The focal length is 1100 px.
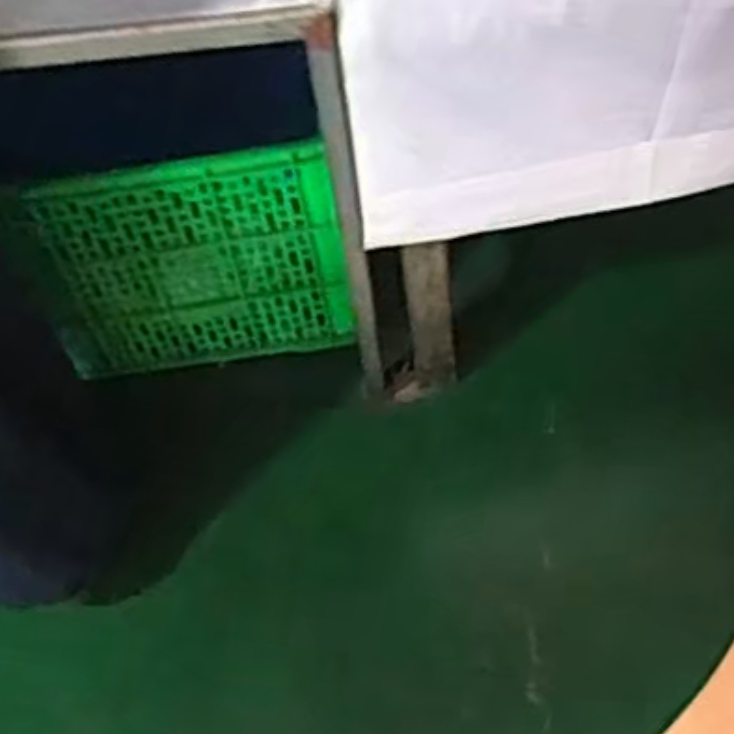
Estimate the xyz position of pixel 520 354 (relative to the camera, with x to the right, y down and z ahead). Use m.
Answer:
(0.232, -0.018, 1.635)

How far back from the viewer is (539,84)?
1.18 meters

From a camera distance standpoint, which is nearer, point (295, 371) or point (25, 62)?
point (25, 62)

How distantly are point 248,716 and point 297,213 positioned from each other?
63.9 cm

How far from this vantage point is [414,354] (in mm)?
1589

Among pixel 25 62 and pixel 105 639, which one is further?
pixel 105 639

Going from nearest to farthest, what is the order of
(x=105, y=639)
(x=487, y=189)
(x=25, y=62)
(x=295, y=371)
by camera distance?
(x=25, y=62) < (x=487, y=189) < (x=105, y=639) < (x=295, y=371)

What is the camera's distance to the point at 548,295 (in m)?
1.54

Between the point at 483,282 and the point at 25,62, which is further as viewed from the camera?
the point at 483,282

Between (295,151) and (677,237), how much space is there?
0.54 meters

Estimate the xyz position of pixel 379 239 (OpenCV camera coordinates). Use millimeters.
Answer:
(16, -158, 1350)

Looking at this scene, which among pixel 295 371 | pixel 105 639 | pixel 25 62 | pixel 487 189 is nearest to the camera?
pixel 25 62

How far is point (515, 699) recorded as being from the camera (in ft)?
4.69

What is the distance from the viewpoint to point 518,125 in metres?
1.23

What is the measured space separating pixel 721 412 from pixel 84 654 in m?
0.98

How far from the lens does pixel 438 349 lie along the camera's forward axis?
5.219ft

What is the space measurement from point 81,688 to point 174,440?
33.0 centimetres

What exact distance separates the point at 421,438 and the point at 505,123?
0.61m

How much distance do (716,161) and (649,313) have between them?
0.33 metres

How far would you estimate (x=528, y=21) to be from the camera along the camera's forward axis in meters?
1.11

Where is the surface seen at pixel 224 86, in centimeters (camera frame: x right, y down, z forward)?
(-16.1, -32.0, 125.9)

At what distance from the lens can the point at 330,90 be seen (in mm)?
1175

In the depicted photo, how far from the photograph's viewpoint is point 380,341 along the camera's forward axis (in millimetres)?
1565
